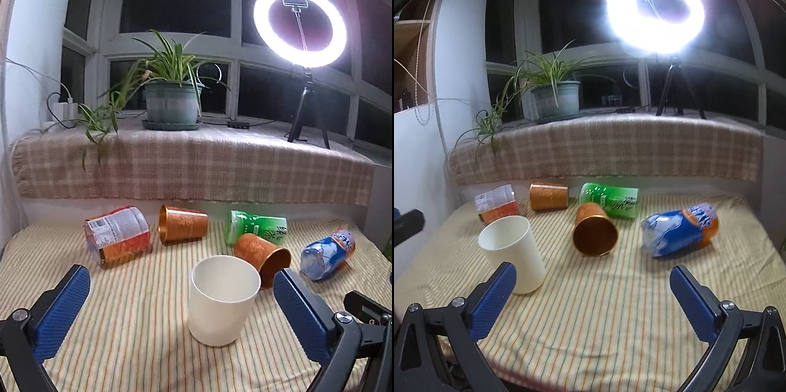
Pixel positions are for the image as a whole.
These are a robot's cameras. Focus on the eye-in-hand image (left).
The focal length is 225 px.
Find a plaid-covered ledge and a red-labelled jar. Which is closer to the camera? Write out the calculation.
Plaid-covered ledge: at (193, 164), depth ~ 43.7 cm
Red-labelled jar: at (118, 237), depth ~ 34.4 cm
Compare the depths: 34.4 < 43.7
Closer to the camera: red-labelled jar
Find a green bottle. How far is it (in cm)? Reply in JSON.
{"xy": [257, 227], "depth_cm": 40.2}
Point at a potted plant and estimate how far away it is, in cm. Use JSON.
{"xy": [171, 100], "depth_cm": 47.0}
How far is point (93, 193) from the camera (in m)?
0.450
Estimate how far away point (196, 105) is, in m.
0.507
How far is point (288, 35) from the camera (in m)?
0.404
